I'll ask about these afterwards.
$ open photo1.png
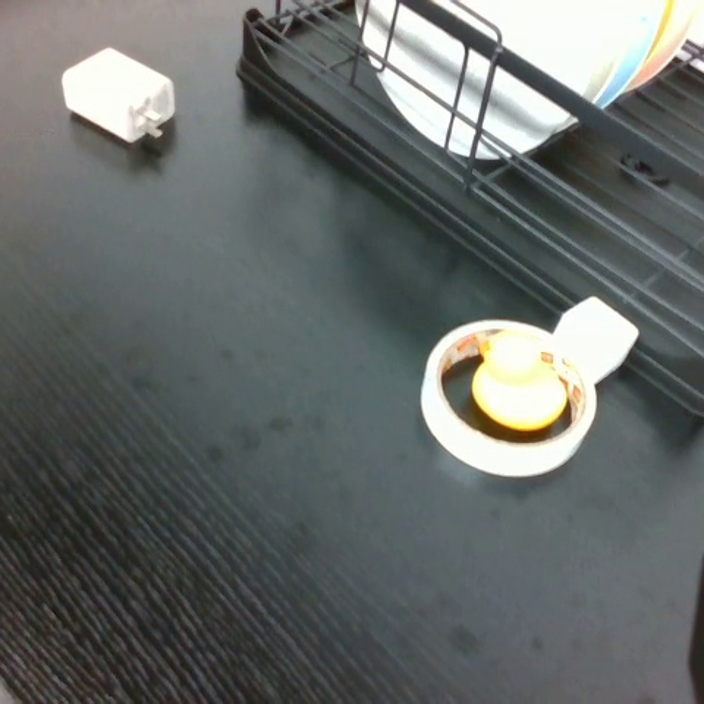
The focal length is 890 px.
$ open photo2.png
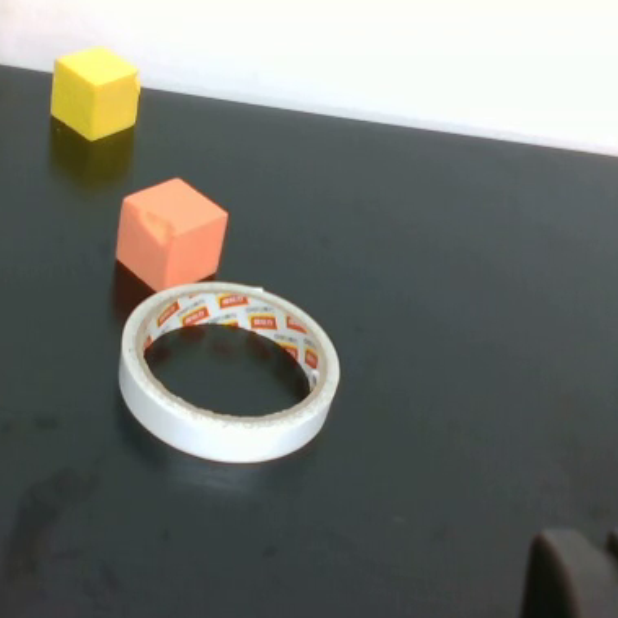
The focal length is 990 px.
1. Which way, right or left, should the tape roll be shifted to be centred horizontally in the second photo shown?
right
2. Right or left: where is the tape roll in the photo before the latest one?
right
